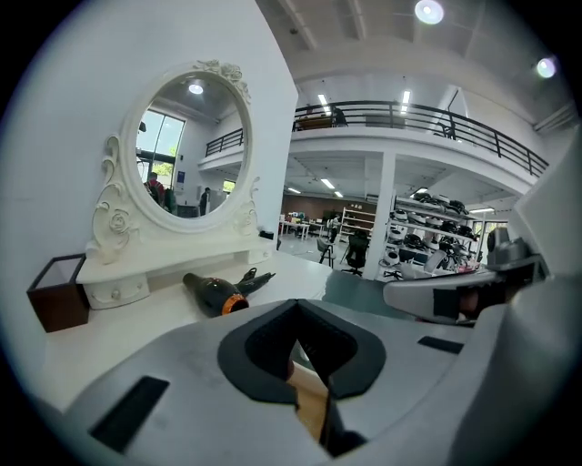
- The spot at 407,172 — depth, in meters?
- 2.416m.
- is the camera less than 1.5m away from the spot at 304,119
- No.
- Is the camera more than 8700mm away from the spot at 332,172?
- No.
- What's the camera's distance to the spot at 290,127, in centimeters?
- 87.6cm.
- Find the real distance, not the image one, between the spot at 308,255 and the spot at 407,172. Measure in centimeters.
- 320.1cm.
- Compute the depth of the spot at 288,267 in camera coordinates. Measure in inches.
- 24.9in.
